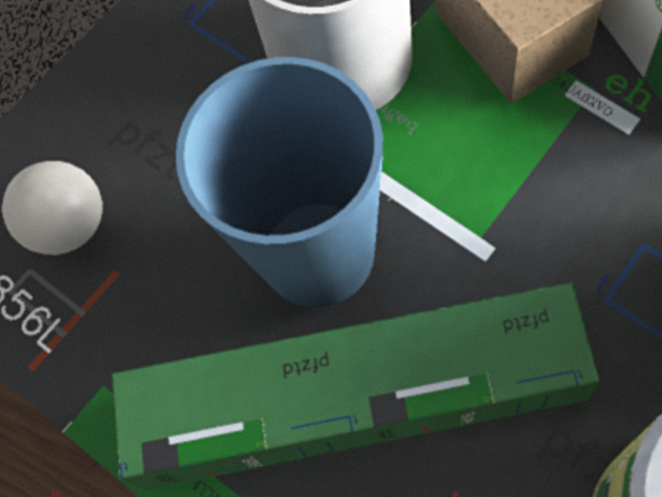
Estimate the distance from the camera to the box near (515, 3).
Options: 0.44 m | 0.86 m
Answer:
0.44 m
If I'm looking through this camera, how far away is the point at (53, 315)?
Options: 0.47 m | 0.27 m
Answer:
0.47 m
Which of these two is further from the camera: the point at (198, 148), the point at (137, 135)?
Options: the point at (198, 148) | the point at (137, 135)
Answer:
the point at (137, 135)
